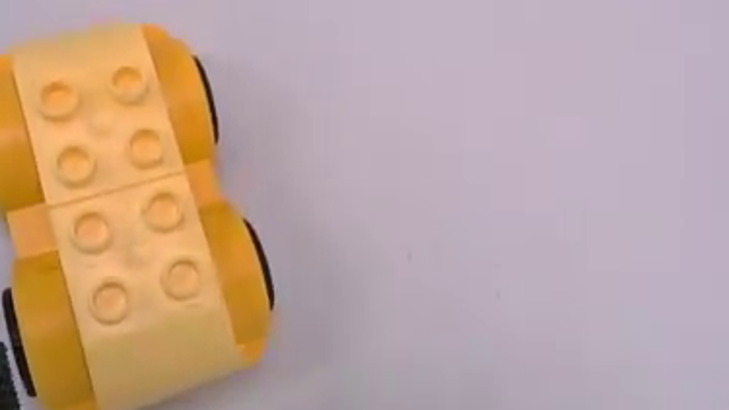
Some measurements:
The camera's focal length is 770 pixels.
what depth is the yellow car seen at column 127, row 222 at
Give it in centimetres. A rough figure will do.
Somewhere near 17 centimetres.
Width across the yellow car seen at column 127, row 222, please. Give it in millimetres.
I'd estimate 52 millimetres.
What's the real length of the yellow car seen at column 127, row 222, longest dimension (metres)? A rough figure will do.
It's about 0.09 metres long.
